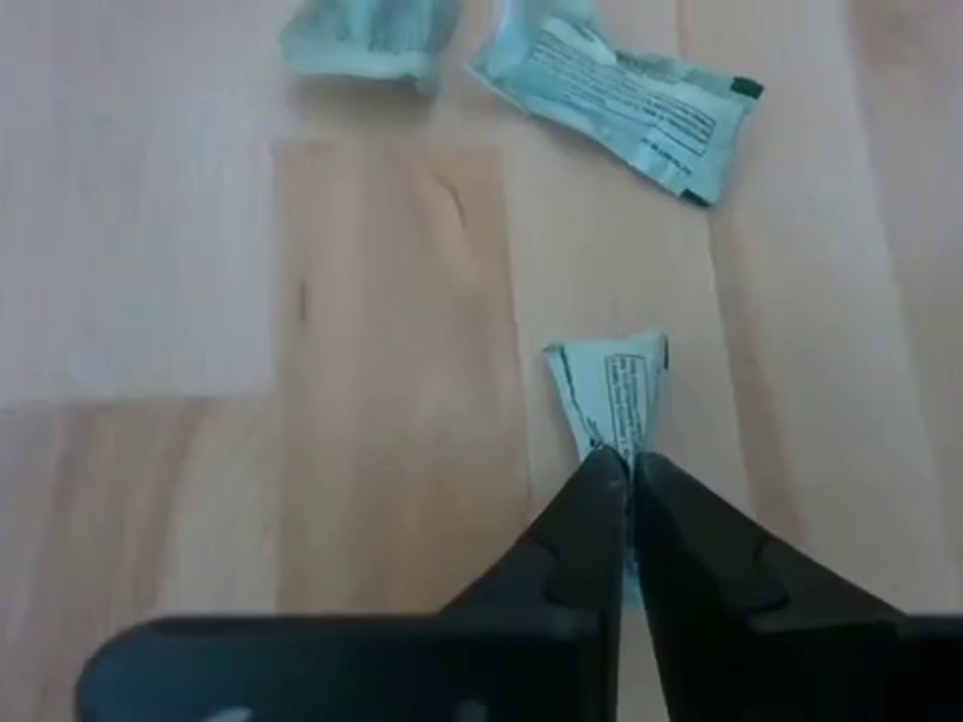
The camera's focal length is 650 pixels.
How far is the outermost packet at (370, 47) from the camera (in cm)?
12.0
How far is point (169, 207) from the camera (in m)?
0.11
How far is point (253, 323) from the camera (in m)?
0.11
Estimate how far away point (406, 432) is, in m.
0.11
